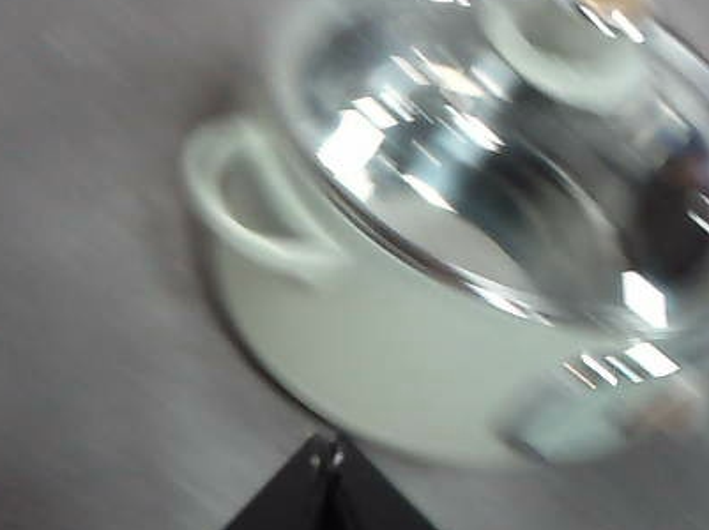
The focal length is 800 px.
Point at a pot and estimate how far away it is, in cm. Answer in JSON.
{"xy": [488, 205], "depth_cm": 49.2}
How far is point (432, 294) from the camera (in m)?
0.285
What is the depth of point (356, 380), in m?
0.335
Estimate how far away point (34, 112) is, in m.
0.468
